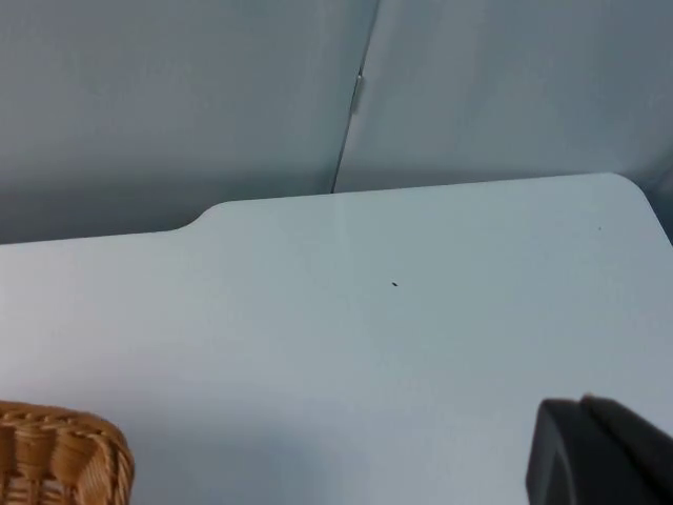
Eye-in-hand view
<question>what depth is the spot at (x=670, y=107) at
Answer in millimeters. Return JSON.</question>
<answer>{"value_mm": 671}</answer>
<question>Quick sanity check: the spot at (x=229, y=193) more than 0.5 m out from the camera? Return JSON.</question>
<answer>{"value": true}</answer>
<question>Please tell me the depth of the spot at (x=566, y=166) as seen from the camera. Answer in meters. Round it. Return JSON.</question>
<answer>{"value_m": 0.75}</answer>
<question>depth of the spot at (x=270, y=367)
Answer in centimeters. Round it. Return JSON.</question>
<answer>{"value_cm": 57}</answer>
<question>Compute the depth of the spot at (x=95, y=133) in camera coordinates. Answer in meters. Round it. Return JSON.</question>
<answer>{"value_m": 0.58}</answer>
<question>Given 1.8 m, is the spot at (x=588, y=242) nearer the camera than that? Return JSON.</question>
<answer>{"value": true}</answer>
